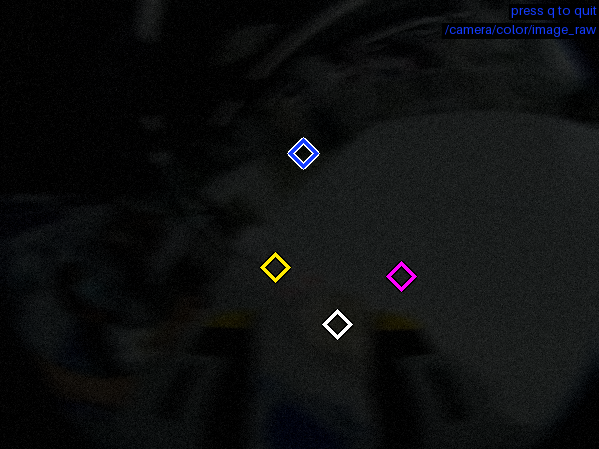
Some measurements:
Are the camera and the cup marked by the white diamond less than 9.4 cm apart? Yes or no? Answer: no
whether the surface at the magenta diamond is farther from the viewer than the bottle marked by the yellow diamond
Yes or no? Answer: yes
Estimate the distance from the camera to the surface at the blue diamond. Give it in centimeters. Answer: approximately 430.9 cm
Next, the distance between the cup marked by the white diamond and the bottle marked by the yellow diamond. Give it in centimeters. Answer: approximately 9.0 cm
